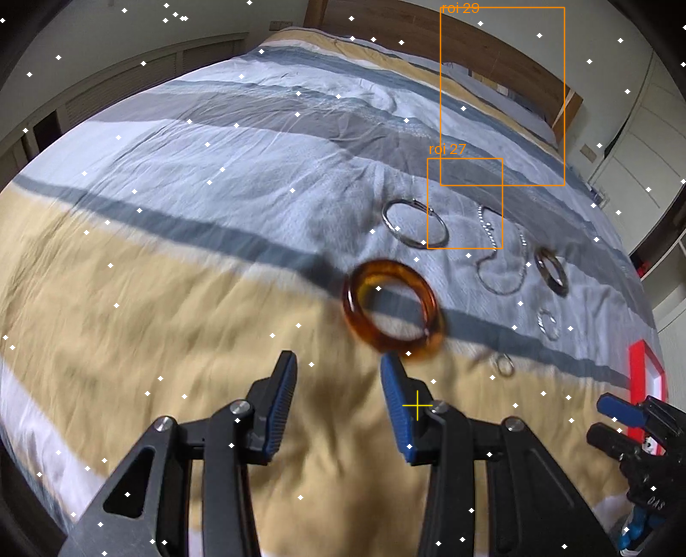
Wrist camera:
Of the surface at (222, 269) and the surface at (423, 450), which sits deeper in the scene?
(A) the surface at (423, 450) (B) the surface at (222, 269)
(B)
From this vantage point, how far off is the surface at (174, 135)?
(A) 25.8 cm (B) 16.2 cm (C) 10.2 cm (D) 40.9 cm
(A)
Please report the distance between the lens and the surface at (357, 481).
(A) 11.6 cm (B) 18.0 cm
(A)
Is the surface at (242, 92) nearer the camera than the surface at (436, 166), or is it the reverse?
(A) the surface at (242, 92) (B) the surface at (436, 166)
(B)
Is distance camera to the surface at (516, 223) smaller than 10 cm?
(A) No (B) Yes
(A)
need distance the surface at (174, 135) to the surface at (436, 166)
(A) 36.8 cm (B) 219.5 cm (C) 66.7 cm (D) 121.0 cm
(A)
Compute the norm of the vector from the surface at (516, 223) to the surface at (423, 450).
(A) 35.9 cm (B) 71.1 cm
(A)
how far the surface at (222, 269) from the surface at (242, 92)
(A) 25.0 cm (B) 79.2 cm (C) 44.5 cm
(C)
